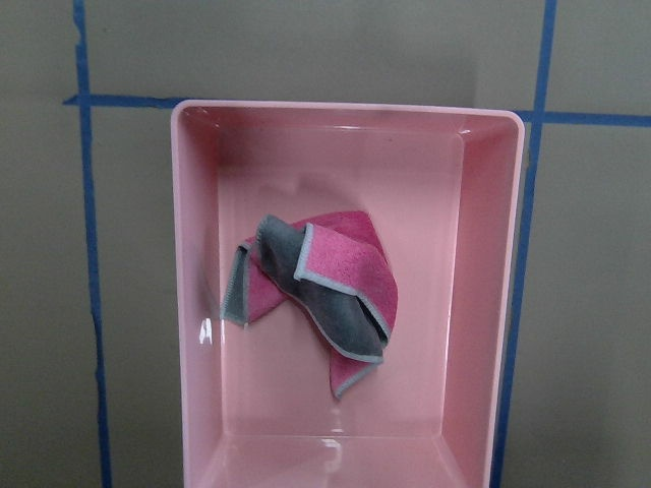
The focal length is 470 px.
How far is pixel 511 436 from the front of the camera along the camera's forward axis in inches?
19.09

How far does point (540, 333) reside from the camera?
1.531 ft

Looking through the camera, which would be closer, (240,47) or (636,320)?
(240,47)

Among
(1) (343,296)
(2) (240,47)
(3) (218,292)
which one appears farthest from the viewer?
(3) (218,292)

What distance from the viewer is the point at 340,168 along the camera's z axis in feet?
1.41

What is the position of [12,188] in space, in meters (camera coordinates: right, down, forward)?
(-0.285, -0.049, 0.426)

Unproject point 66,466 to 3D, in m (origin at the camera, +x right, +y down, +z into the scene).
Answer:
(-0.265, 0.229, 0.478)

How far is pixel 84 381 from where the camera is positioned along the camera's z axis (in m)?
0.46

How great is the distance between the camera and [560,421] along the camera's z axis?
0.48 metres

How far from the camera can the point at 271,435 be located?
1.540 ft

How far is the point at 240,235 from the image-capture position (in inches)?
17.21

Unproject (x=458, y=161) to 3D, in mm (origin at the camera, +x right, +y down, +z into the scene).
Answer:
(120, -74, 431)

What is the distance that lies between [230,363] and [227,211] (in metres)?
0.15

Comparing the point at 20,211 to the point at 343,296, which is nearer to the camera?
the point at 343,296

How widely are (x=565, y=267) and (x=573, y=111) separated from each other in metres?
0.15

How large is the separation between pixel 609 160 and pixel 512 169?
0.553ft

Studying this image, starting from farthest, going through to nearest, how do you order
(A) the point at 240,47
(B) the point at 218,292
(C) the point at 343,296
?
(B) the point at 218,292, (A) the point at 240,47, (C) the point at 343,296

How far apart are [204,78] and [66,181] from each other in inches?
6.17

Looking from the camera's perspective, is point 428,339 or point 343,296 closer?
point 343,296

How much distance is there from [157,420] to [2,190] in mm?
262

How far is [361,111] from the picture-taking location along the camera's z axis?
336 mm

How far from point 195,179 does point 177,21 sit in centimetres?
14.8

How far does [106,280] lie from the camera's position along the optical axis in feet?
1.45
